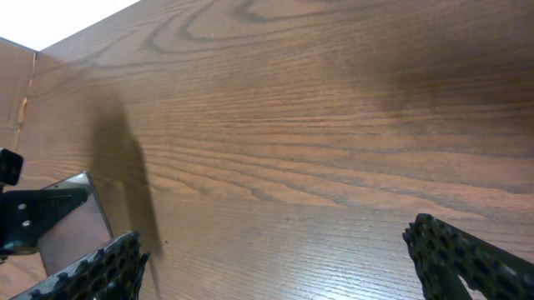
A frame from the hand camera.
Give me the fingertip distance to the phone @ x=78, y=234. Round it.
roughly 33 cm
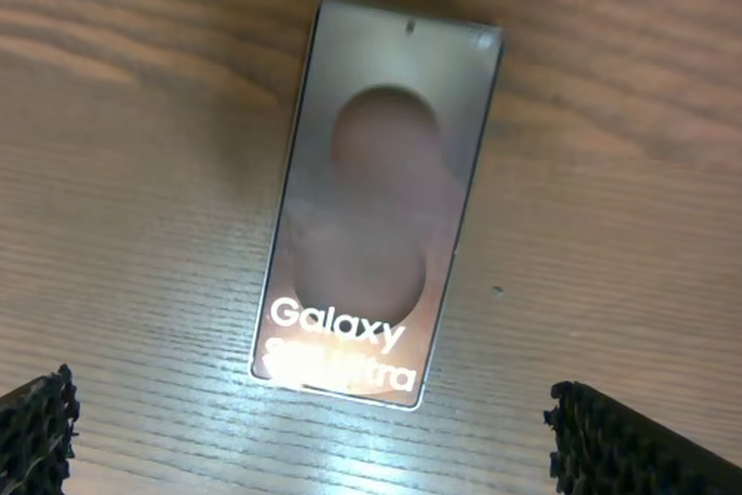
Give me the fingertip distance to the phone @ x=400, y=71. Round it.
roughly 14 cm
